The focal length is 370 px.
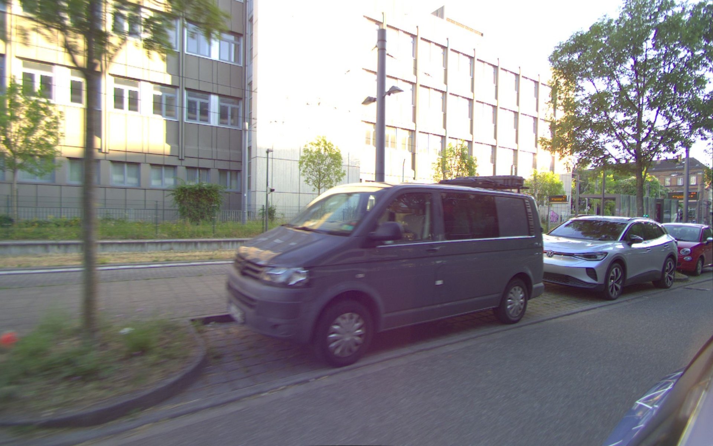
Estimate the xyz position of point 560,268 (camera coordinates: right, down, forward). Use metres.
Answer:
(4.19, 0.96, 7.38)

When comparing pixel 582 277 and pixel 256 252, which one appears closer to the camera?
pixel 256 252

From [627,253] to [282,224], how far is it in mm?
6821

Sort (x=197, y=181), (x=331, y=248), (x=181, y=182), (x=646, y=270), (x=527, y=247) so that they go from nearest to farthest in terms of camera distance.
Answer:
(x=331, y=248) < (x=527, y=247) < (x=646, y=270) < (x=181, y=182) < (x=197, y=181)

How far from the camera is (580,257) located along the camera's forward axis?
7163 millimetres

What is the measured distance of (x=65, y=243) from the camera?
44.0 feet

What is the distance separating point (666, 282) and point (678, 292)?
73cm

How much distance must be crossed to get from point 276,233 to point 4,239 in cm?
1574

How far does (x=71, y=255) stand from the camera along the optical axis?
12.5m

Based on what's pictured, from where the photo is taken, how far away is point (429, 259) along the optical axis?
4.34 meters

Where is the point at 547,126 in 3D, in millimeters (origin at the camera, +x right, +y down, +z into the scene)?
(6359, -2872, 11991)

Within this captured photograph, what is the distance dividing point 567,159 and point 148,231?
1743cm

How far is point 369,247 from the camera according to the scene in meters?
3.85

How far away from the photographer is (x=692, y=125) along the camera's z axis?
28.9 feet

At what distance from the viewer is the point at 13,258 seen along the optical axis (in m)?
11.5

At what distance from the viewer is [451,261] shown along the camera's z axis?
451 centimetres

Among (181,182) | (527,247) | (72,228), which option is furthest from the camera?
(181,182)

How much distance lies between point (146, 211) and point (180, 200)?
380cm

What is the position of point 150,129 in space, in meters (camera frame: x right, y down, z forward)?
(-13.45, -5.74, 24.64)

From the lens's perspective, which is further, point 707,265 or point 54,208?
point 54,208

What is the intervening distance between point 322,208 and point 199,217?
789 inches

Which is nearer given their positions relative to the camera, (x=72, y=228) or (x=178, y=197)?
(x=72, y=228)

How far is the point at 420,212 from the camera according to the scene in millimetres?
4857
